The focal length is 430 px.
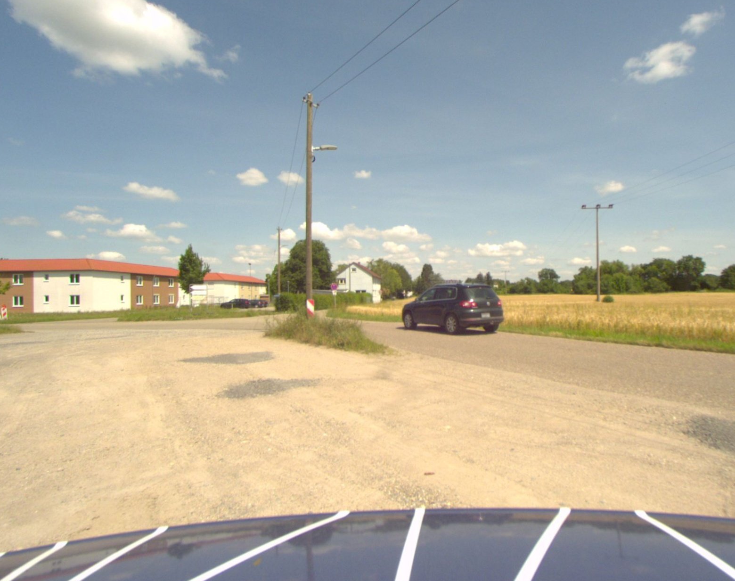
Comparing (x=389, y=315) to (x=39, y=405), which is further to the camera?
(x=389, y=315)

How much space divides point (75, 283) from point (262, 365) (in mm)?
60737

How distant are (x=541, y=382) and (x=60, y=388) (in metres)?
9.05

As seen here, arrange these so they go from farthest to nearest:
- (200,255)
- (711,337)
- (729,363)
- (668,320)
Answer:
(200,255), (668,320), (711,337), (729,363)

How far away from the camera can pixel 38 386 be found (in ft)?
30.6

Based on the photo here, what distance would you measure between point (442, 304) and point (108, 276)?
200 ft

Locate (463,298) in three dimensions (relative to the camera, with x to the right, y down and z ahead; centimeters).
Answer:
(308, 26, 1298)

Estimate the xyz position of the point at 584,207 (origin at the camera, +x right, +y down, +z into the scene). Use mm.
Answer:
(28085, -10675, 51697)

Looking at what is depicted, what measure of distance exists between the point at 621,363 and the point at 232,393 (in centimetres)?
739

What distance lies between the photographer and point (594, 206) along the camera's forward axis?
51316 millimetres

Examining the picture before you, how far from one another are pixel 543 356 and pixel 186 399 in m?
7.11

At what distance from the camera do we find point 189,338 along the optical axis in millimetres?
18560

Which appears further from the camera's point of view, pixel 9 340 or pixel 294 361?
pixel 9 340

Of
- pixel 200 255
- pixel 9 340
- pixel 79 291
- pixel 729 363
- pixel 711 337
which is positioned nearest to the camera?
pixel 729 363

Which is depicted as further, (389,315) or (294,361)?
(389,315)

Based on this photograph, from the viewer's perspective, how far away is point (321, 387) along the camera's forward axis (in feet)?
25.5

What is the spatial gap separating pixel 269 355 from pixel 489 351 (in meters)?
5.82

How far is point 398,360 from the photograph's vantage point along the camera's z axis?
401 inches

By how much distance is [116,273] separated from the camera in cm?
6396

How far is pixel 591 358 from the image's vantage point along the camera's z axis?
8643 mm

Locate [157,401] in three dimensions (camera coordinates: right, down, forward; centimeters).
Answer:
(-325, 176, 728)

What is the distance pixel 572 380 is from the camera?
273 inches

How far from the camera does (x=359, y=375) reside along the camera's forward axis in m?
8.64
